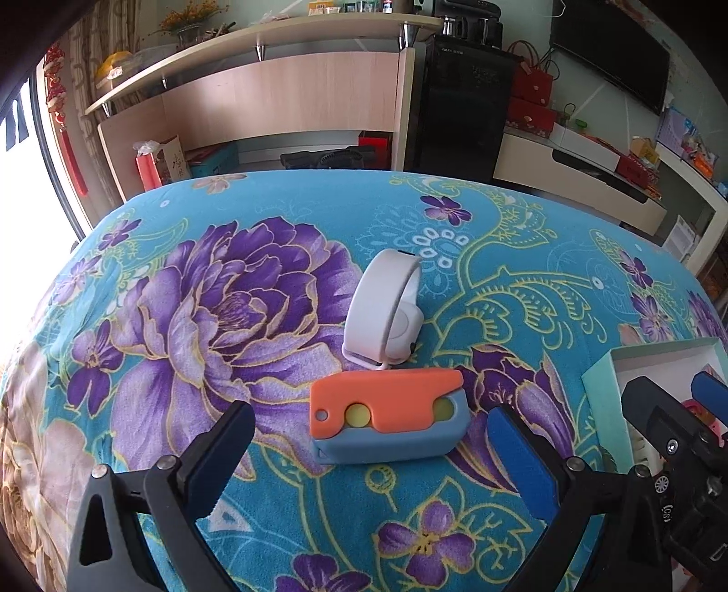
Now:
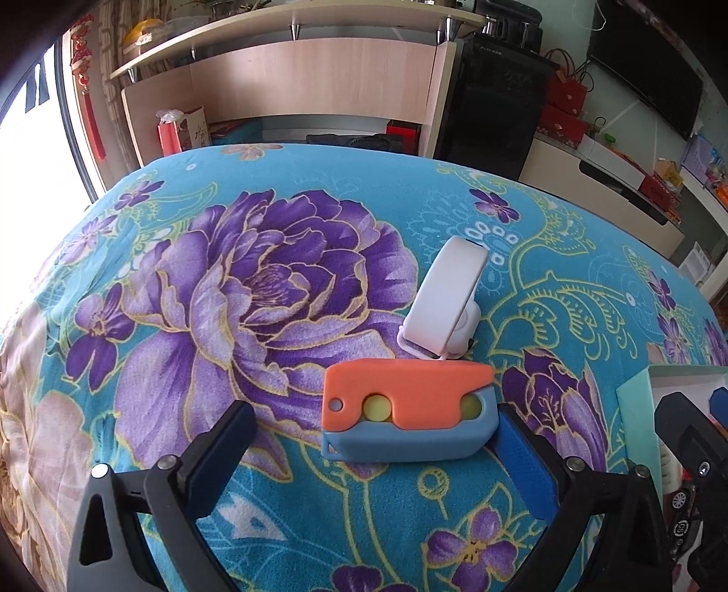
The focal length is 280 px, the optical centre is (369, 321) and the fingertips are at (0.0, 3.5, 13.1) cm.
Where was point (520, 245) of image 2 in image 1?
[470, 245]
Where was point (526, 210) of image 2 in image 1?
[479, 209]
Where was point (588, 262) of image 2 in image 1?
[547, 252]
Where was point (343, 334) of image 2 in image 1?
[296, 349]
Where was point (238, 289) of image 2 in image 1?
[206, 317]
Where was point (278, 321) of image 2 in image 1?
[240, 342]
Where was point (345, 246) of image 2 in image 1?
[298, 268]
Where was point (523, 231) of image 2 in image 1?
[474, 231]
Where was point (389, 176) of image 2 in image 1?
[342, 194]
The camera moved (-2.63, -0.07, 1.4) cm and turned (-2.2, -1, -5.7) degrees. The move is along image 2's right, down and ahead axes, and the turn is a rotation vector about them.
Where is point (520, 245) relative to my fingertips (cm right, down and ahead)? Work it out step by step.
In image 1: (470, 245)
Lens distortion: too large to triangulate
Estimated depth ~ 18.4 cm
Right of the camera ~ 11.4 cm
Down from the camera ~ -5.7 cm
Offset = (right, down, depth) - fingertips = (11.4, -5.7, 18.4) - (0.0, 3.5, 13.1) = (11.4, -9.2, 5.3) cm
Between the fingers? no
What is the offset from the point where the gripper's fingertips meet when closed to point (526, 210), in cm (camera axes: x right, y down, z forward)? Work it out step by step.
In image 1: (479, 209)
Lens distortion: too large to triangulate
Estimated depth ~ 21.3 cm
Right of the camera ~ 14.4 cm
Down from the camera ~ -10.2 cm
Offset = (right, down, depth) - fingertips = (14.4, -10.2, 21.3) - (0.0, 3.5, 13.1) = (14.4, -13.7, 8.2) cm
Between the fingers? no
